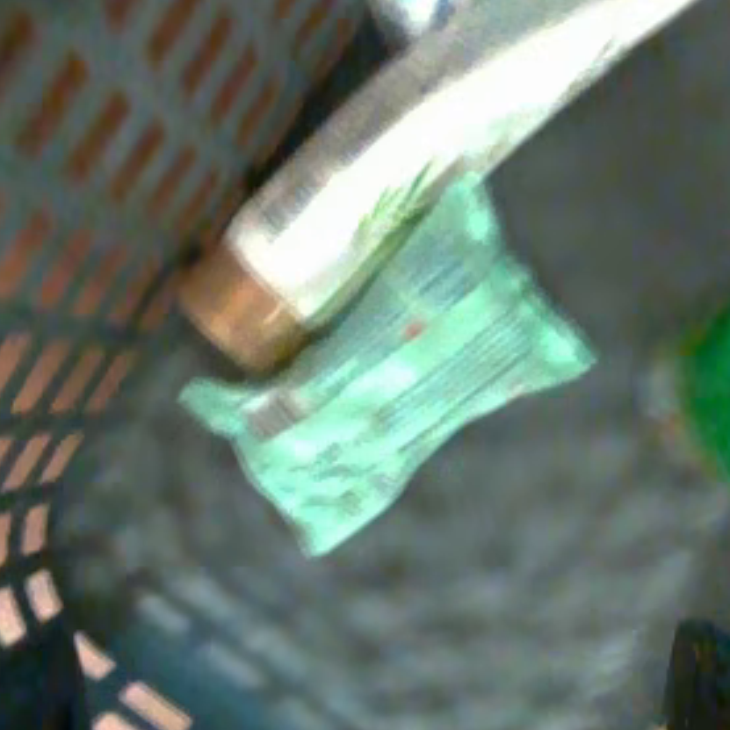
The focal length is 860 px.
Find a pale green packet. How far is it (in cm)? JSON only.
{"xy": [451, 341], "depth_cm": 29.4}
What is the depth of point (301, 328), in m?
0.293
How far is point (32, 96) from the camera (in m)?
0.187
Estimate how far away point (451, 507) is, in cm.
32.6
